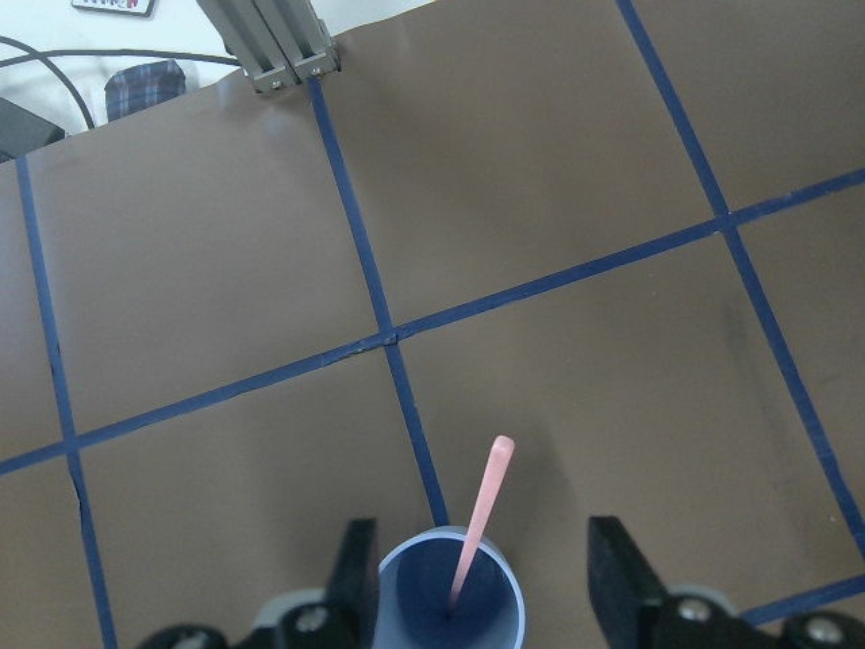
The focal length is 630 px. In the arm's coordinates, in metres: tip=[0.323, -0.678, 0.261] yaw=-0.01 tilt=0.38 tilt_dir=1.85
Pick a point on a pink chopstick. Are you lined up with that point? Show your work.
Pink chopstick: pixel (503, 446)
Going straight down, the gripper lands at: (503, 511)
Offset right in the image ≈ 0.006 m
Offset up in the image ≈ 0.030 m
Image right, in the arm's axes = (cos(yaw), sin(yaw)) = (cos(-0.01), sin(-0.01)) = (1.000, -0.010)
Image up, in the arm's axes = (-sin(yaw), cos(yaw)) = (0.010, 1.000)
Move = offset right · image right + offset up · image up = 0.006 · (1.000, -0.010) + 0.030 · (0.010, 1.000) = (0.006, 0.030) m
Goal = tip + move = (0.323, -0.678) + (0.006, 0.030) = (0.329, -0.648) m
Distance to move = √(0.006² + 0.030²) = 0.031 m
Lined up (within 0.02 m)? 0.031 ≥ 0.02, so no
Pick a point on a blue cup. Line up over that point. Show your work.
Blue cup: pixel (415, 575)
Going straight down, the gripper lands at: (503, 511)
Offset right in the image ≈ -0.056 m
Offset up in the image ≈ -0.036 m
Image right, in the arm's axes = (cos(yaw), sin(yaw)) = (cos(-0.01), sin(-0.01)) = (1.000, -0.010)
Image up, in the arm's axes = (-sin(yaw), cos(yaw)) = (0.010, 1.000)
Move = offset right · image right + offset up · image up = -0.056 · (1.000, -0.010) + (-0.036) · (0.010, 1.000) = (-0.056, -0.035) m
Goal = tip + move = (0.323, -0.678) + (-0.056, -0.035) = (0.267, -0.713) m
Distance to move = √((-0.056)² + (-0.035)²) = 0.066 m
Lined up before the move (within 0.02 m)? 0.066 ≥ 0.02, so no
